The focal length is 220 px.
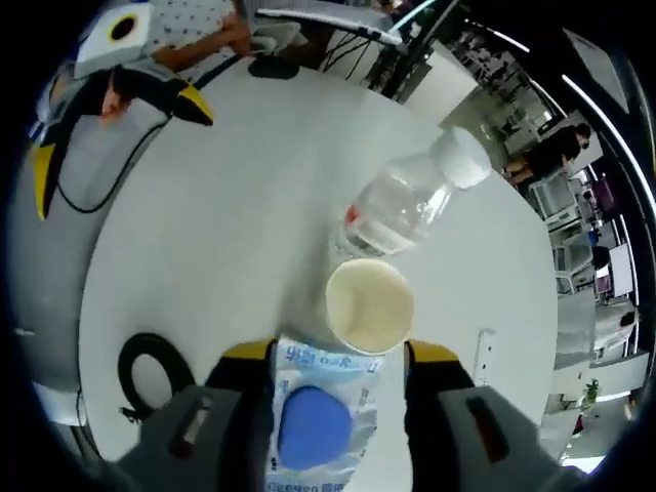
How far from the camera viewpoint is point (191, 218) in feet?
0.64

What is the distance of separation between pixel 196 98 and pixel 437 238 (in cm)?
34.3

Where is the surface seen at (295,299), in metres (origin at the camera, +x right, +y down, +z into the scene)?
(-0.042, 0.051, 0.209)

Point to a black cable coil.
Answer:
[154,369]

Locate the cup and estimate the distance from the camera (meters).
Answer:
(369, 304), 0.155 meters

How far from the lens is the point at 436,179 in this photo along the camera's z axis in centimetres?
10.3

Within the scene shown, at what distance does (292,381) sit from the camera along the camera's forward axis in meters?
0.17

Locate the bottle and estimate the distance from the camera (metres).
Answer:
[405,205], 0.121 metres

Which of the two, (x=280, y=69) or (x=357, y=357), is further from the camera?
(x=280, y=69)

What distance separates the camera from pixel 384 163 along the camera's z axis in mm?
308

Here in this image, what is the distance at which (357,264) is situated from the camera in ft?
0.51

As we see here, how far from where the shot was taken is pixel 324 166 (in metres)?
0.27

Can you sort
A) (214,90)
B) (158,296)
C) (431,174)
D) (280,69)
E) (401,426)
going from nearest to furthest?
(431,174), (158,296), (401,426), (214,90), (280,69)

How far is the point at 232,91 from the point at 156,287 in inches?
12.83

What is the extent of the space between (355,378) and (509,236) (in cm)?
47.9

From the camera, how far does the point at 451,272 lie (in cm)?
28.9

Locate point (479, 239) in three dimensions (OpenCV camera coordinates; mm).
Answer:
(265, -17, 339)

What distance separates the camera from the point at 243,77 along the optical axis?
0.28 m

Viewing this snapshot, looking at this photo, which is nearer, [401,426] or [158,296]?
[158,296]

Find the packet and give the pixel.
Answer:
[318,415]

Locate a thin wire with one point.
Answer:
[115,186]

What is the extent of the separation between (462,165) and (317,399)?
22.0 centimetres
